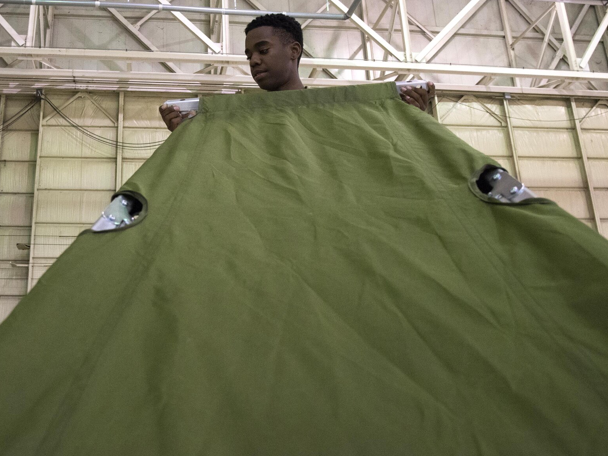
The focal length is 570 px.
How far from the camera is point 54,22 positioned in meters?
7.58

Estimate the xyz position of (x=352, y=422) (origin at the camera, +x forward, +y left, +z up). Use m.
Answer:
(0.69, -0.06, -0.24)

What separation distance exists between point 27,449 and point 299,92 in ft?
3.09

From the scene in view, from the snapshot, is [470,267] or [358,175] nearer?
[470,267]

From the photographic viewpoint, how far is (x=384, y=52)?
24.0 feet

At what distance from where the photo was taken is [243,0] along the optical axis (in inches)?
317

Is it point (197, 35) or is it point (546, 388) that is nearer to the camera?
point (546, 388)

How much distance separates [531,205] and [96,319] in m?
0.71

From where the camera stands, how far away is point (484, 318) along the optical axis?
0.81m

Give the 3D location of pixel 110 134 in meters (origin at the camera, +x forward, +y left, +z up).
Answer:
(7.24, 2.38, 1.15)

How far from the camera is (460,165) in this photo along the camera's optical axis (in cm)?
107

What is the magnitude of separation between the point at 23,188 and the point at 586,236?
7.24 metres

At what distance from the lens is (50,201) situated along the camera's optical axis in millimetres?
6912

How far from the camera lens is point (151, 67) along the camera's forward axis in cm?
768

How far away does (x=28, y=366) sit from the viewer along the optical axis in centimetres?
78

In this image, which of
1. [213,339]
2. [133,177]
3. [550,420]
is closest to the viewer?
[550,420]

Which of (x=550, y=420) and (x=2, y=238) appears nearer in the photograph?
(x=550, y=420)

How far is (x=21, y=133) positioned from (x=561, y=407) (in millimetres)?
7637

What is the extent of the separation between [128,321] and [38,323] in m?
0.12

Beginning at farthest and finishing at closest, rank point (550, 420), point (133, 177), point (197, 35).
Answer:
1. point (197, 35)
2. point (133, 177)
3. point (550, 420)

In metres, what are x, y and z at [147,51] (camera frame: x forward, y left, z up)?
(6.90, 1.84, 2.09)

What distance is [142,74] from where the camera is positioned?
6.87 meters

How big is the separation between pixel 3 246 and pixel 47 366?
6.82 metres
